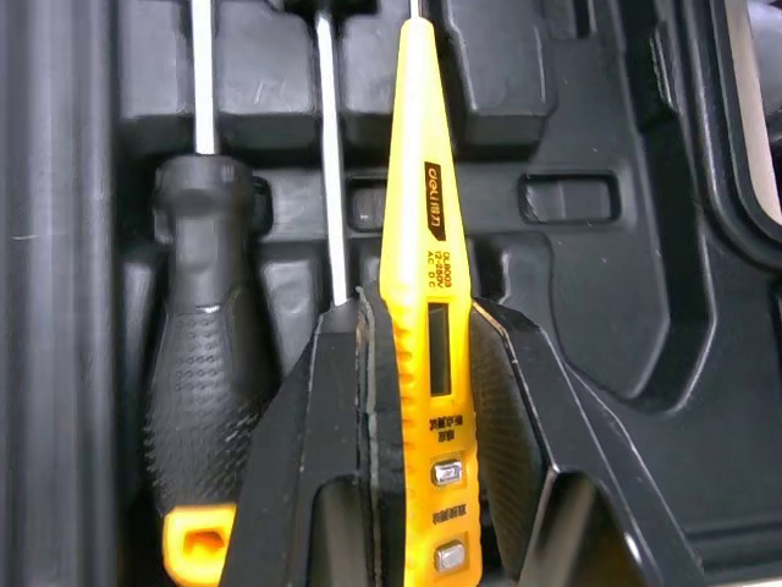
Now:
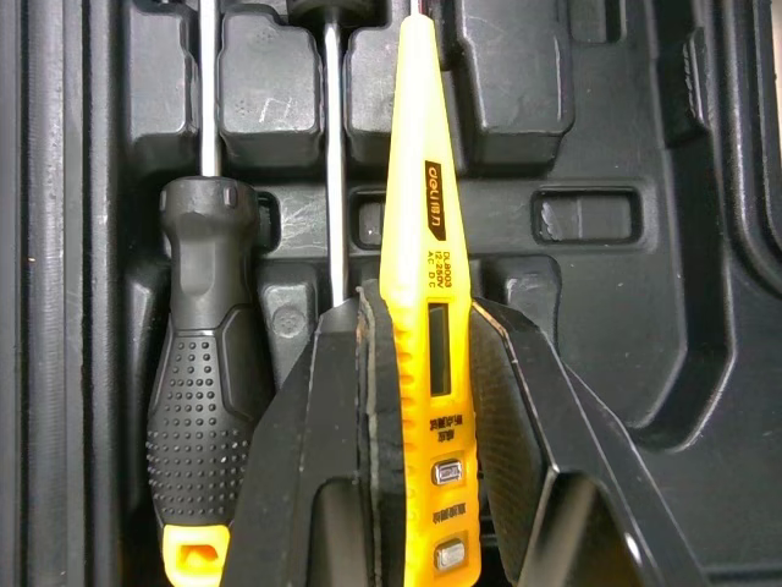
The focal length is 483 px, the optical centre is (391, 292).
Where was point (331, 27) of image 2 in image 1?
[323, 13]
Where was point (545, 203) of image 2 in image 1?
[529, 187]
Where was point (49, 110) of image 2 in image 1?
[40, 86]
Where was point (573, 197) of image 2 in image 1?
[555, 181]
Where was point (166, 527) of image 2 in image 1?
[169, 514]
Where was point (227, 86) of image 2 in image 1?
[223, 68]
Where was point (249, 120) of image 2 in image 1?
[245, 101]
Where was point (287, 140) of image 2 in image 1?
[283, 121]
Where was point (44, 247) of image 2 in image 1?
[36, 224]
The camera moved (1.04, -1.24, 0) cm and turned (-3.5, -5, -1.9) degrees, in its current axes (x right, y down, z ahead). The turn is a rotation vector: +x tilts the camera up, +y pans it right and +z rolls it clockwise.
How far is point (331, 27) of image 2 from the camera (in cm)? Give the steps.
In image 1: (323, 13)
Lens distortion: small
With the camera's turn undone = (323, 13) rotated by (3.5, 5, 1.9) degrees = (374, -27)
Shift in y = -27 - 27 = -54 px
Pixels from centre = -27 - 292 = -319 px
Depth = (focal length * move down - pixels from centre * move ahead) / shift = (483 * (-1.24) - (-319) * 0) / (-54) = (-598.92 - 0) / (-54) = -598.92 / (-54) = 11.1 cm
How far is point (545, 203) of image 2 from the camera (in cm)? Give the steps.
In image 1: (529, 187)
Lens distortion: small
With the camera's turn undone = (529, 187) rotated by (3.5, 5, 1.9) degrees = (583, 158)
Shift in y = 158 - 203 = -45 px
Pixels from centre = 158 - 292 = -134 px
Depth = (focal length * move down - pixels from centre * move ahead) / shift = (483 * (-1.24) - (-134) * 0) / (-45) = (-598.92 - 0) / (-45) = -598.92 / (-45) = 13.3 cm
